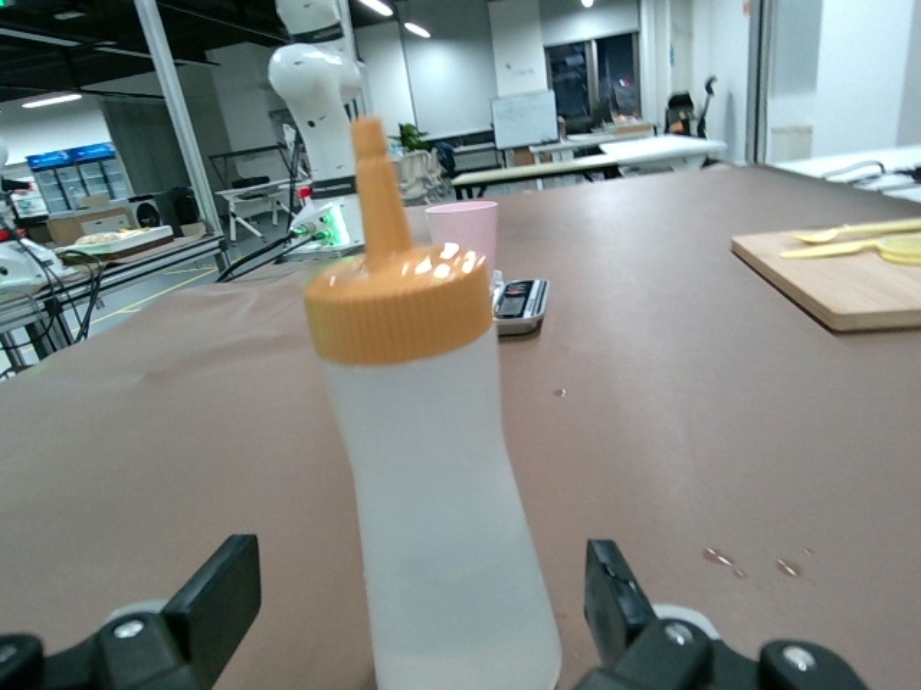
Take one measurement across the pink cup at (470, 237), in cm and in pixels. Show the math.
Actual span ≈ 6.8 cm
Edge pixels: (432, 237), (495, 237)
Span in pixels = 495 - 432 = 63 px
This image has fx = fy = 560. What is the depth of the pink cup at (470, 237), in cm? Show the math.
Distance = focal length × actual span / span in pixels = 560 × 6.8 / 63 = 60.4 cm
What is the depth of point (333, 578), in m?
0.271
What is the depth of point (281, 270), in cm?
105.3
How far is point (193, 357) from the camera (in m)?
0.638
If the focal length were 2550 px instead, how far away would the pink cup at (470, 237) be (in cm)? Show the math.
Distance = focal length × actual span / span in pixels = 2550 × 6.8 / 63 = 275.2 cm
